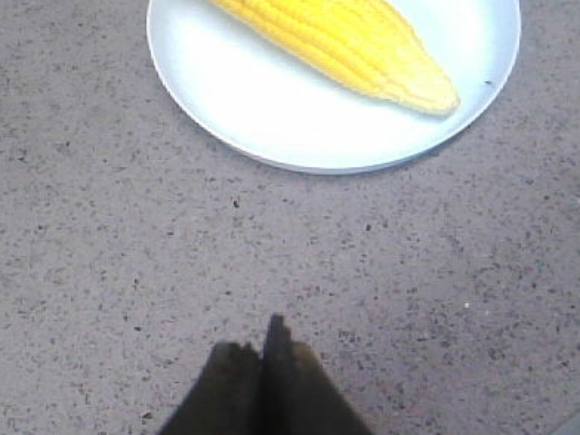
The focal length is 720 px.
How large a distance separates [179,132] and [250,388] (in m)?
0.26

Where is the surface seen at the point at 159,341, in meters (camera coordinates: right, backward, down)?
(-0.055, -0.305, 0.052)

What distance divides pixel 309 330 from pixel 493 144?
0.13 m

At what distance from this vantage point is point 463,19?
380mm

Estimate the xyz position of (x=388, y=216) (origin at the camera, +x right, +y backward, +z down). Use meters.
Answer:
(0.045, -0.331, 0.000)

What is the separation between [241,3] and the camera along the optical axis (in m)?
0.34

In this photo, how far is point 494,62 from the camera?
0.36m

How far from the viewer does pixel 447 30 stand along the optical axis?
1.238 ft

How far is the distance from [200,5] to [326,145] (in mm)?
110

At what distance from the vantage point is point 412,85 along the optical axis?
335 millimetres

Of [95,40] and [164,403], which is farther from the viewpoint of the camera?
[95,40]

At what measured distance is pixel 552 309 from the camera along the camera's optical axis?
310mm

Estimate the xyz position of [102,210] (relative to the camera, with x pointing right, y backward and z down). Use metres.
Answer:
(-0.087, -0.334, -0.003)

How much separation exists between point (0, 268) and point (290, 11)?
0.573 feet

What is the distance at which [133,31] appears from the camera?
1.262 feet

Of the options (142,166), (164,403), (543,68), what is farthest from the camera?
(543,68)

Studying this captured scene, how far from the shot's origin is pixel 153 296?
0.31 meters

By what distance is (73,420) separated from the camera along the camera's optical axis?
28.9 centimetres

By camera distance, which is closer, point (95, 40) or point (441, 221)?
point (441, 221)

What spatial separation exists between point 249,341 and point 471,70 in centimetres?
17.3

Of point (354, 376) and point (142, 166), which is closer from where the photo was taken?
point (354, 376)

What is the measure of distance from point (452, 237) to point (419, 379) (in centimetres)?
6.7

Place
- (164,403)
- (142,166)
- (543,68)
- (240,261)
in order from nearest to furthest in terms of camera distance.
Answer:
(164,403) → (240,261) → (142,166) → (543,68)
